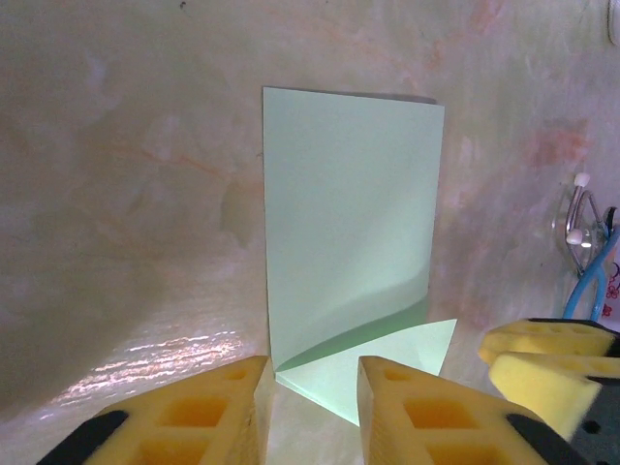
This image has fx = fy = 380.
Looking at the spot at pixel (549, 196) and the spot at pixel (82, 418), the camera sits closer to the spot at pixel (82, 418).
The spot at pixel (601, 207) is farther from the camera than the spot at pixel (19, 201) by 37.0 centimetres.
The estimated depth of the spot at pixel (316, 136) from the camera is 13.3 centimetres.
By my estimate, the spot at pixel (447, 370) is 23.9 centimetres from the camera.
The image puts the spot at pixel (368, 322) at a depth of 17.3 centimetres.
